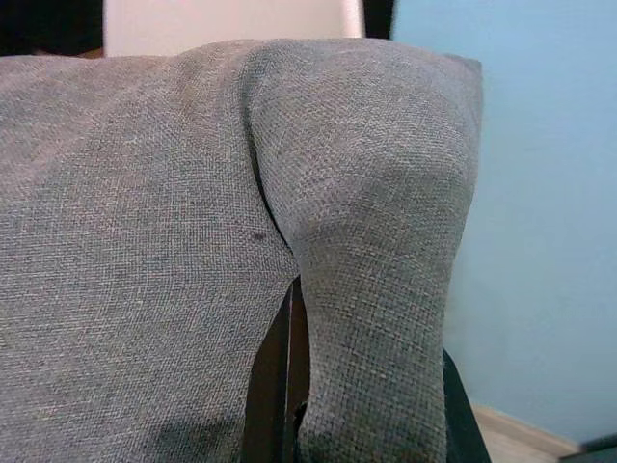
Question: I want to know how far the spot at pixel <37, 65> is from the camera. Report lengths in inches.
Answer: 6.2

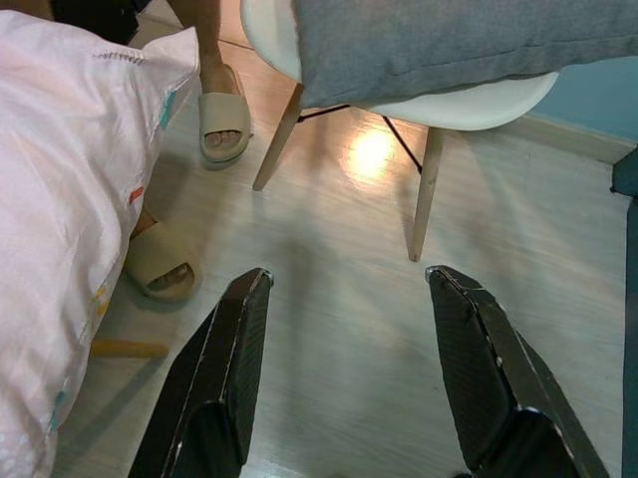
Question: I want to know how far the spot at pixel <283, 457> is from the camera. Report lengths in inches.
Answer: 25.4

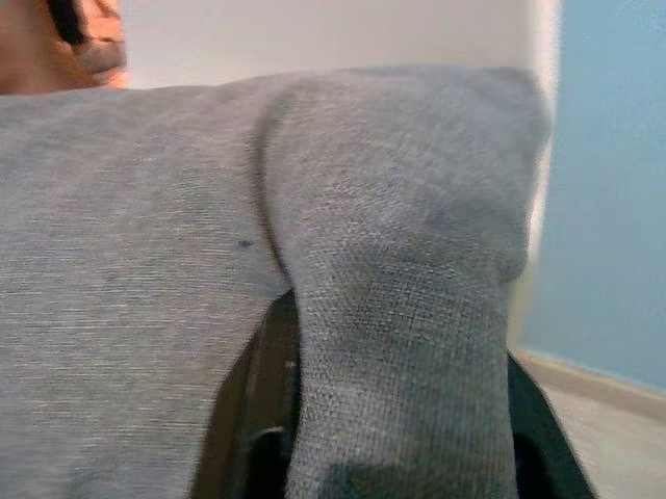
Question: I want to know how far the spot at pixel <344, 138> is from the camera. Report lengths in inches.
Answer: 3.4

